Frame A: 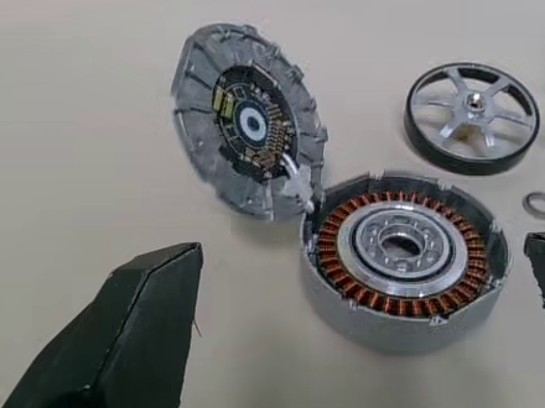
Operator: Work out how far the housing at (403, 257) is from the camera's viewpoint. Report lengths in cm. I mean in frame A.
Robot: 19
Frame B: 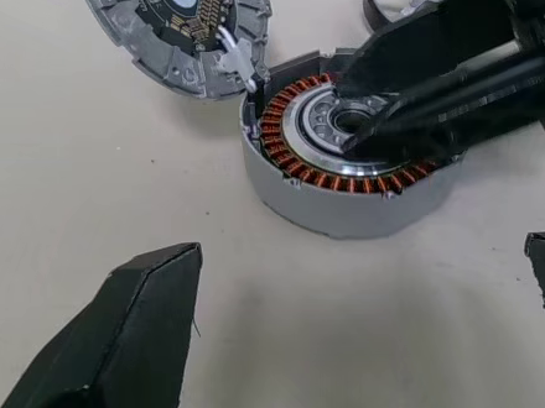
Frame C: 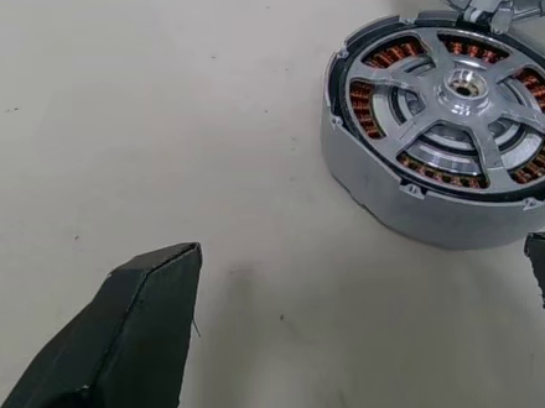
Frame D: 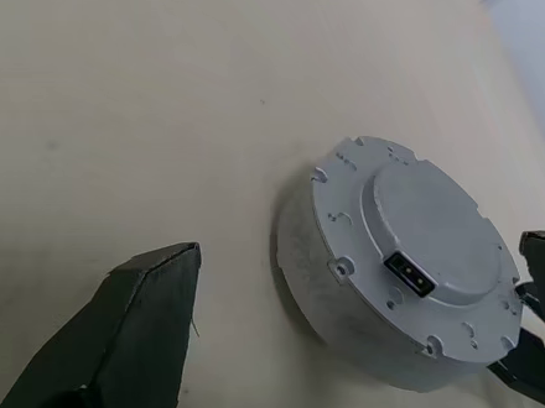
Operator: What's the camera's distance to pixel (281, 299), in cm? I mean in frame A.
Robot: 21
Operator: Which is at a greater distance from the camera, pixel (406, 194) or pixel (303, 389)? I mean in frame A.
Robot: pixel (406, 194)
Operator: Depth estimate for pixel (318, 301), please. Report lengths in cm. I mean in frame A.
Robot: 19
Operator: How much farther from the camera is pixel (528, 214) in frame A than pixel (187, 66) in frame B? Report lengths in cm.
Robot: 7
